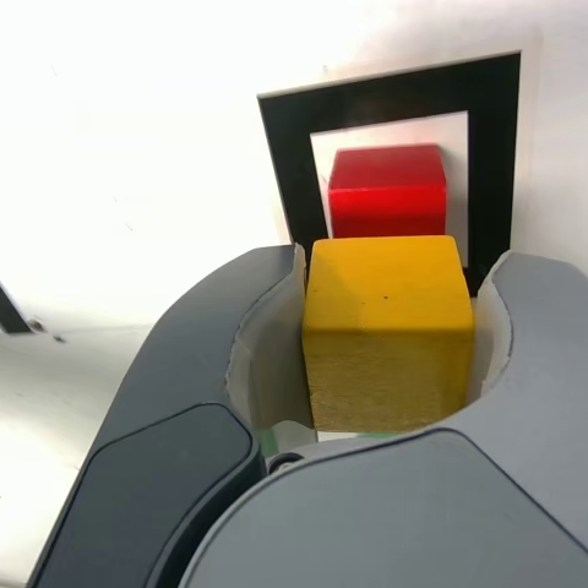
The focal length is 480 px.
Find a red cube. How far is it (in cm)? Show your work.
Pixel: (386, 190)
Opposite edges: (328, 192), (446, 189)
Apparent size = sqrt((446 - 328)^2 + (192 - 189)^2) = 118 px
True size ≈ 4.0 cm
Depth = focal length * true size / apparent size = 480 * 4.0 / 118 = 16.3 cm
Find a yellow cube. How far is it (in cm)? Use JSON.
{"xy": [388, 325], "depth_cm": 11.0}
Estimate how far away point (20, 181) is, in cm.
22.6
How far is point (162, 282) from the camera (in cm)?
25.0
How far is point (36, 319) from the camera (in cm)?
27.9
